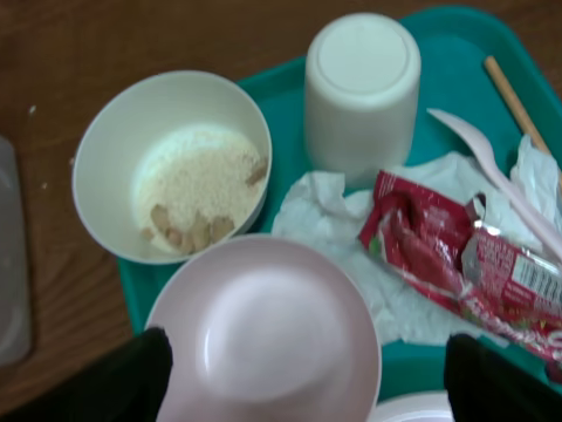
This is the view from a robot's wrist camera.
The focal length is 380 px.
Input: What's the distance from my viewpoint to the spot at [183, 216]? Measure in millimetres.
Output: The spot at [183, 216] sits about 253 millimetres away.
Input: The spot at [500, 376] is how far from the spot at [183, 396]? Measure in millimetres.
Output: roughly 191 millimetres
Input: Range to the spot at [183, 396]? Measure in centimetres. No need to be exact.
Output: 22 centimetres.
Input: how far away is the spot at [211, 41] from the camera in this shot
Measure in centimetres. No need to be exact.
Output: Its depth is about 31 centimetres.
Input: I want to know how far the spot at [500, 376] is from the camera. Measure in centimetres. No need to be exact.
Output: It's about 7 centimetres away.
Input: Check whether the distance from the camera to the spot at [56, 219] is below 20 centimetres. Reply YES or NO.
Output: NO.
